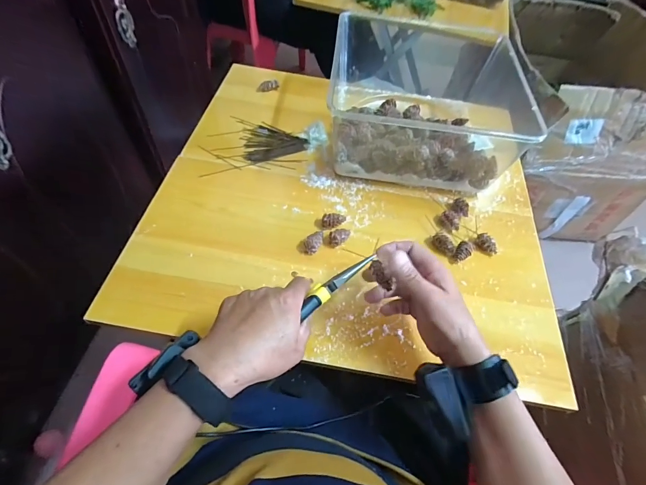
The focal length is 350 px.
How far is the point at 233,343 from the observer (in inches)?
11.95

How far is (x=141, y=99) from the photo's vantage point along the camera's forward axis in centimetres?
80.1

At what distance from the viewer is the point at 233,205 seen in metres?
0.541

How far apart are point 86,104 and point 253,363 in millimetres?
694

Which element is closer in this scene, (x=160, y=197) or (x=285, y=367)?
(x=285, y=367)

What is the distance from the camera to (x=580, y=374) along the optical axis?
559 millimetres

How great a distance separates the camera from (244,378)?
295 mm

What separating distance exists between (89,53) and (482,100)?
0.753 metres

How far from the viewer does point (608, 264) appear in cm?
58.9

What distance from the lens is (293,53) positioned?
158.8cm

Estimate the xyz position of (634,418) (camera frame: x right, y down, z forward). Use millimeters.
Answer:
(409, 232, 464)

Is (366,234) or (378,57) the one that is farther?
(378,57)

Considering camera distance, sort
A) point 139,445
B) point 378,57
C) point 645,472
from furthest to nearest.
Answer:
point 378,57, point 645,472, point 139,445

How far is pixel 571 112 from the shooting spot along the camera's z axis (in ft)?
2.759

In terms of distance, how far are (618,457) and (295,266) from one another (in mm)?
488

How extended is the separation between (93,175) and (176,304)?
1.710 feet

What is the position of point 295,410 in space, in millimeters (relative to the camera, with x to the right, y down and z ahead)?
(-34, 209, 442)

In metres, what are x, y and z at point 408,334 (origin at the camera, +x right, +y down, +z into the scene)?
(0.108, 0.116, 0.449)

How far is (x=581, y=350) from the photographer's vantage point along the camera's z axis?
578 mm

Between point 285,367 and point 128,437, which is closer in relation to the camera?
point 128,437

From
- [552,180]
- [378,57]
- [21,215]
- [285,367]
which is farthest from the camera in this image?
[378,57]

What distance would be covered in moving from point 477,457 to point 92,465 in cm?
32.5

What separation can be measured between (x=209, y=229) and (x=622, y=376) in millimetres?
626
